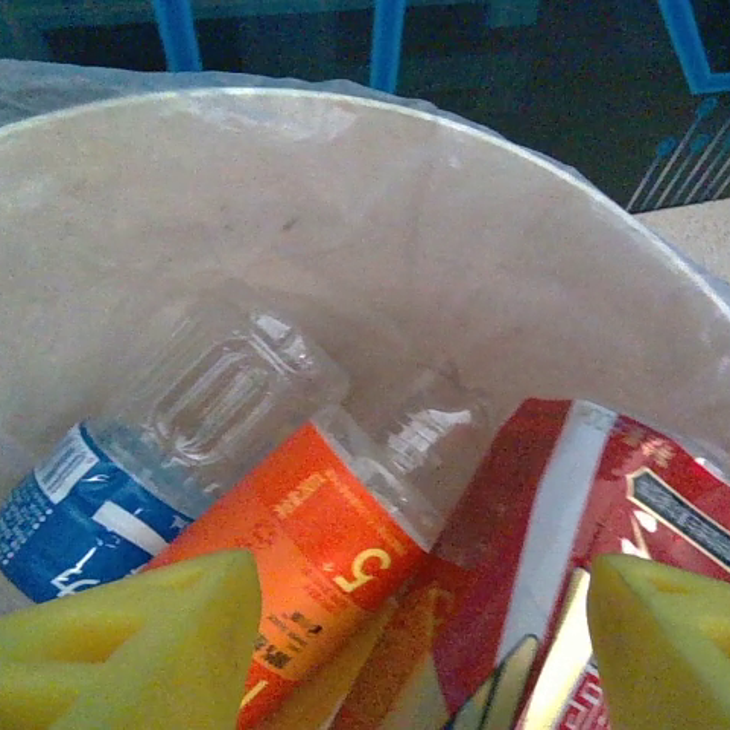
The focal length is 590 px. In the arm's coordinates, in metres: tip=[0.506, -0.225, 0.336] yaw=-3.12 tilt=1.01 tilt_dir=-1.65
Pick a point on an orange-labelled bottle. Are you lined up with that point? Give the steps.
Orange-labelled bottle: pixel (309, 533)
Spot straight below the gripper: (373, 636)
Error right in the image ≈ -0.020 m
Error up in the image ≈ 0.023 m
Image right, in the arm's axes = (cos(yaw), sin(yaw)) = (cos(-3.12), sin(-3.12)) = (-1.000, -0.022)
Image up, in the arm's axes = (-sin(yaw), cos(yaw)) = (0.022, -1.000)
Move = error right * image right + error up * image up = -0.020 * (-1.000, -0.022) + 0.023 * (0.022, -1.000) = (0.021, -0.023) m
Target = tip + move = (0.506, -0.225) + (0.021, -0.023) = (0.527, -0.248) m
Length of the move = sqrt(0.021^2 + (-0.023)^2) = 0.031 m
Lined up (within 0.02 m)? 0.031 >= 0.02, so no
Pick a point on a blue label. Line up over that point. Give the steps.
Blue label: pixel (96, 502)
Spot straight below the gripper: (373, 636)
Error right in the image ≈ -0.087 m
Error up in the image ≈ 0.037 m
Image right, in the arm's axes = (cos(yaw), sin(yaw)) = (cos(-3.12), sin(-3.12)) = (-1.000, -0.022)
Image up, in the arm's axes = (-sin(yaw), cos(yaw)) = (0.022, -1.000)
Move = error right * image right + error up * image up = -0.087 * (-1.000, -0.022) + 0.037 * (0.022, -1.000) = (0.088, -0.035) m
Target = tip + move = (0.506, -0.225) + (0.088, -0.035) = (0.594, -0.260) m
Length of the move = sqrt(0.088^2 + (-0.035)^2) = 0.095 m
Lined up before moving (within 0.02 m)? 0.095 >= 0.02, so no
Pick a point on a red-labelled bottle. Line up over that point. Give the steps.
Red-labelled bottle: pixel (598, 502)
Spot straight below the gripper: (373, 636)
Error right in the image ≈ 0.047 m
Error up in the image ≈ 0.026 m
Image right, in the arm's axes = (cos(yaw), sin(yaw)) = (cos(-3.12), sin(-3.12)) = (-1.000, -0.022)
Image up, in the arm's axes = (-sin(yaw), cos(yaw)) = (0.022, -1.000)
Move = error right * image right + error up * image up = 0.047 * (-1.000, -0.022) + 0.026 * (0.022, -1.000) = (-0.046, -0.027) m
Target = tip + move = (0.506, -0.225) + (-0.046, -0.027) = (0.460, -0.252) m
Length of the move = sqrt((-0.046)^2 + (-0.027)^2) = 0.053 m
Lined up before moving (within 0.02 m)? 0.053 >= 0.02, so no
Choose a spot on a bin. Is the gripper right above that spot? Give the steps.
Bin: pixel (385, 213)
Spot straight below the gripper: (373, 636)
Error right in the image ≈ -0.006 m (measured in the arm's xy plane; from this camera angle, the point appears right of the landing spot)
Error up in the image ≈ 0.128 m
Image right, in the arm's axes = (cos(yaw), sin(yaw)) = (cos(-3.12), sin(-3.12)) = (-1.000, -0.022)
Image up, in the arm's axes = (-sin(yaw), cos(yaw)) = (0.022, -1.000)
Move = error right * image right + error up * image up = -0.006 * (-1.000, -0.022) + 0.128 * (0.022, -1.000) = (0.009, -0.128) m
Target = tip + move = (0.506, -0.225) + (0.009, -0.128) = (0.515, -0.353) m
Length of the move = sqrt(0.009^2 + (-0.128)^2) = 0.128 m
Lined up (within 0.02 m)? 0.128 >= 0.02, so no
